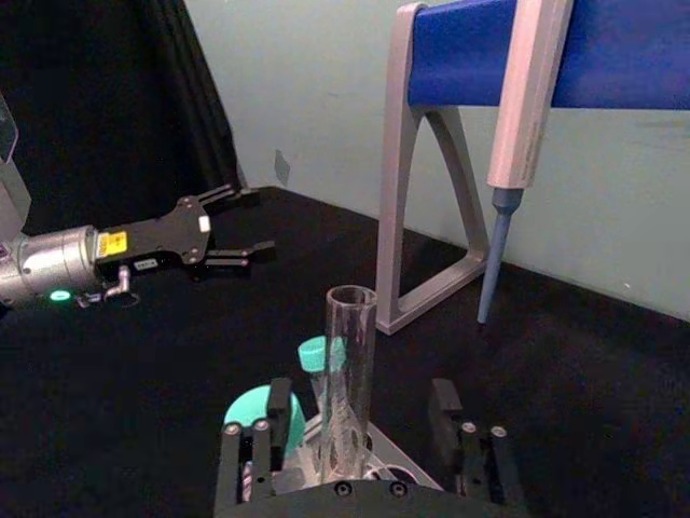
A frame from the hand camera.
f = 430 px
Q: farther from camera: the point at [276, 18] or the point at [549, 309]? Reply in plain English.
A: Depth comparison of the point at [276, 18] and the point at [549, 309]: the farther is the point at [276, 18].
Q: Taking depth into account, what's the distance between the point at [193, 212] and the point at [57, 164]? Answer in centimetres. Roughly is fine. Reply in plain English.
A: distance from the point at [193, 212] to the point at [57, 164] is roughly 62 centimeters
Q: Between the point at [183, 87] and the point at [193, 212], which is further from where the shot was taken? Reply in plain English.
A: Between the point at [183, 87] and the point at [193, 212], the one that lies farther from the camera is the point at [183, 87].
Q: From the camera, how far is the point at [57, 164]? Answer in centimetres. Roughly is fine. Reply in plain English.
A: The point at [57, 164] is at a depth of 82 centimeters.
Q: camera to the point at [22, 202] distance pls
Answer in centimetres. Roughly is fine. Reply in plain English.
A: The depth at the point at [22, 202] is 31 centimeters.
